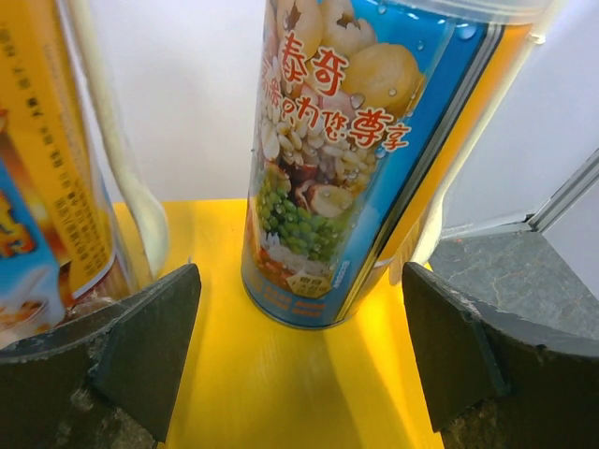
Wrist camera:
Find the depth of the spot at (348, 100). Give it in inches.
3.2 inches

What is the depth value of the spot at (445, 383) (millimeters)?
101 millimeters

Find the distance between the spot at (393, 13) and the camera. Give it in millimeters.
67 millimeters

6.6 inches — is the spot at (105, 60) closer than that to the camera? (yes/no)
yes

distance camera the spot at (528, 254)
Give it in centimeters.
73.6 centimeters

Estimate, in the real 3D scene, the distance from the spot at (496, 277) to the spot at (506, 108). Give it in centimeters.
32.2 centimeters

